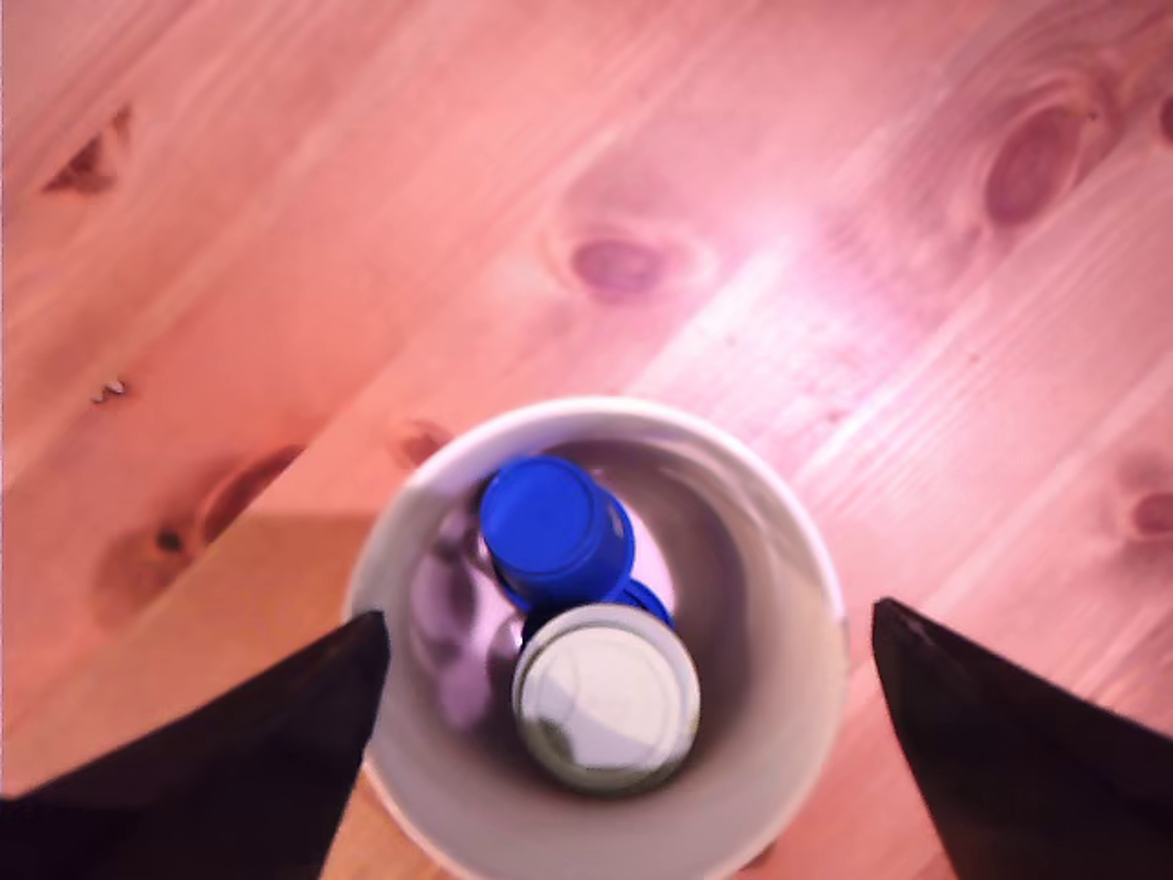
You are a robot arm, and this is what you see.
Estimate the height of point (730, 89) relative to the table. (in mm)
about 0 mm
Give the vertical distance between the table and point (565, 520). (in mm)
about 48 mm
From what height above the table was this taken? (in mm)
about 212 mm
